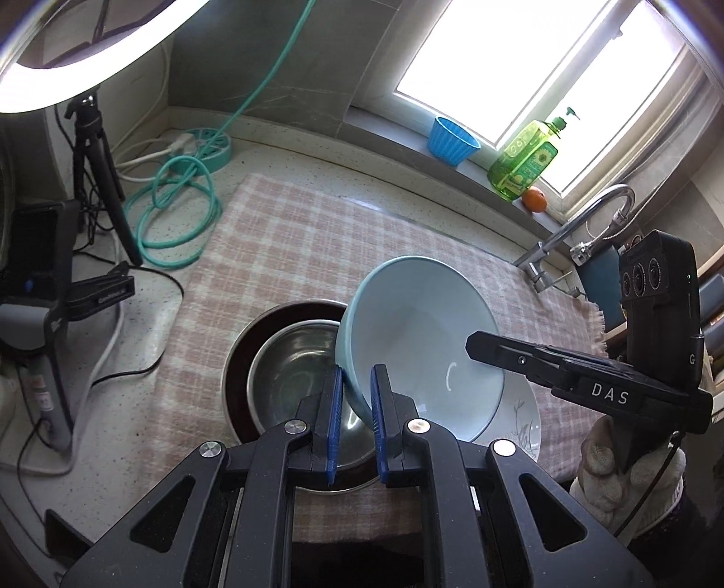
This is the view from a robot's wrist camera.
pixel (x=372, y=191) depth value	490 mm
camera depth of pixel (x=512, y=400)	293 mm
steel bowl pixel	(x=289, y=376)
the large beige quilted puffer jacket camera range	not in view
